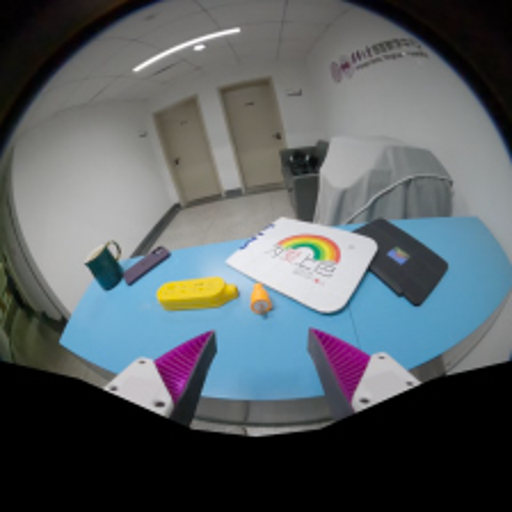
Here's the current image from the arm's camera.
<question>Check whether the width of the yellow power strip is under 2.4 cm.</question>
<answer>no</answer>
